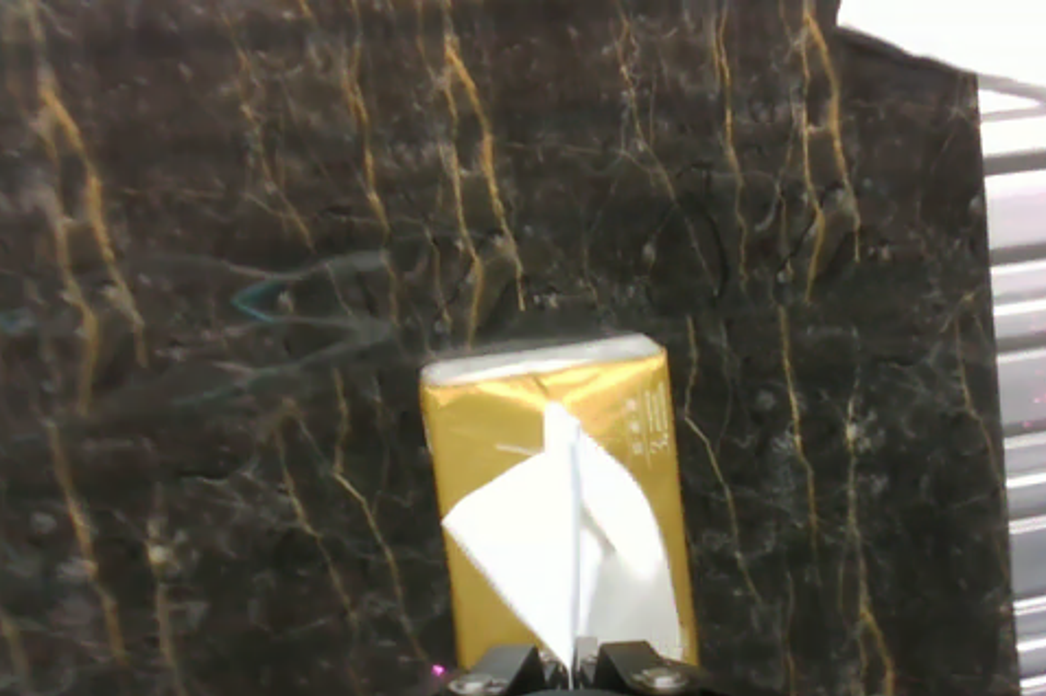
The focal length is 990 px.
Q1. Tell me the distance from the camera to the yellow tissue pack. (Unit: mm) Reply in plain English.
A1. The range from the camera to the yellow tissue pack is 349mm.

